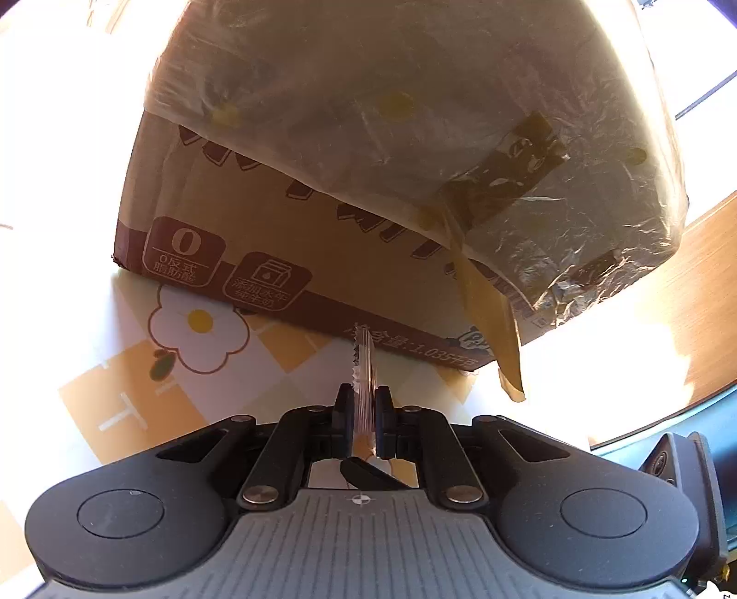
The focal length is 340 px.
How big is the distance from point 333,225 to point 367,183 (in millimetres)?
26

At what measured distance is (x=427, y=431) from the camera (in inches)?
3.53

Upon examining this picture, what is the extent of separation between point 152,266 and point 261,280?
2.03 inches

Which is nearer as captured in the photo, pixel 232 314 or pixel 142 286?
pixel 142 286

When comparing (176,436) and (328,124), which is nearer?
(328,124)

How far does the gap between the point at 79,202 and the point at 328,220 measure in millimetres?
129

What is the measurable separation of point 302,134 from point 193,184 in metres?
0.045

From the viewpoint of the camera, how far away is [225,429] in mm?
87

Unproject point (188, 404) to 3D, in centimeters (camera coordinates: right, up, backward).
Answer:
(-7.0, -3.8, -12.2)

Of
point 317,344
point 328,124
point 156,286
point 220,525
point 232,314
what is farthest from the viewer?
point 317,344

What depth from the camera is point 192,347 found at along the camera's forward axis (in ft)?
0.445

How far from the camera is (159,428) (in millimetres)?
110

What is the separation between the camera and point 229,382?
14.0 cm

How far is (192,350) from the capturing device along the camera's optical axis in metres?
0.135

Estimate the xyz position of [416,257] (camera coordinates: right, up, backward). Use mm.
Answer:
(25, 24, -154)

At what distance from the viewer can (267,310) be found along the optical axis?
16.8 cm

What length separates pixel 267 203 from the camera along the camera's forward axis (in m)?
0.120

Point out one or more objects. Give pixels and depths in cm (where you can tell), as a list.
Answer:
- clear plastic liner (414, 115)
- flower-patterned tablecloth (198, 332): 14.1 cm
- box (276, 257): 14.3 cm
- packet (363, 363)
